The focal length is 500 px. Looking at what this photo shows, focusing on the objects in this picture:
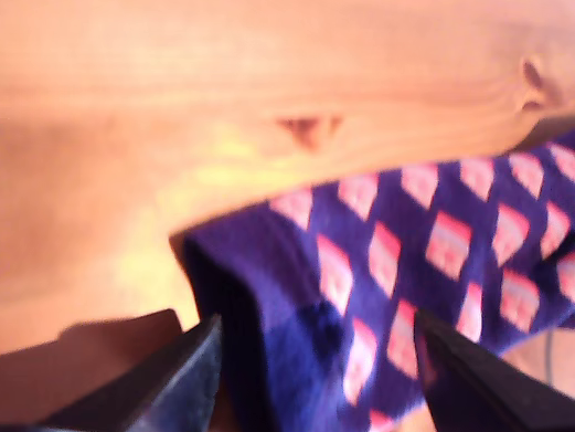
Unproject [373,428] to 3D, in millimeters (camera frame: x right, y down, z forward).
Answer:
(27, 67, 156)

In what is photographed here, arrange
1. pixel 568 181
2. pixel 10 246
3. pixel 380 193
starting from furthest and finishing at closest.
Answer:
pixel 568 181, pixel 380 193, pixel 10 246

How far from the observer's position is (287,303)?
14.4 centimetres

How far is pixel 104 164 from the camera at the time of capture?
0.477 ft

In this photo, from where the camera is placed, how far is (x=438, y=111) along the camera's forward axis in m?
0.22

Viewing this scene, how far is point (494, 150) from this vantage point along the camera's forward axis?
0.23 metres

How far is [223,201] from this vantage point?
161mm

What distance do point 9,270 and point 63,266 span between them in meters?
0.01

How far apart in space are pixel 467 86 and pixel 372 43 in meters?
0.06

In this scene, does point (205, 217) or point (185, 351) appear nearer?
point (185, 351)

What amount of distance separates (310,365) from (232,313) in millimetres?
27

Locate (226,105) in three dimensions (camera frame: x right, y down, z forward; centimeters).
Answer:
(-2.0, -3.7, 16.7)

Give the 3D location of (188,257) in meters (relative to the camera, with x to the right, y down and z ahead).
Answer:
(-0.030, 0.013, 0.152)

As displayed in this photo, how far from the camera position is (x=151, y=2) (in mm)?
160

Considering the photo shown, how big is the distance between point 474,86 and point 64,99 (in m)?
0.18

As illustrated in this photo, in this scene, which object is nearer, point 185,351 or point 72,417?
point 72,417

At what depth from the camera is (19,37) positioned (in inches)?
5.51

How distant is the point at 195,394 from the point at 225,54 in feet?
0.37

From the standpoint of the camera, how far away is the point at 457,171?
0.637 feet

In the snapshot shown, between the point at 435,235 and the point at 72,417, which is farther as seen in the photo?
the point at 435,235

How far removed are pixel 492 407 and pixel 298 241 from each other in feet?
0.26

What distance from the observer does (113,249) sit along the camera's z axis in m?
0.14

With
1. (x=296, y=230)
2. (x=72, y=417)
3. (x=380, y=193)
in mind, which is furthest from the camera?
(x=380, y=193)
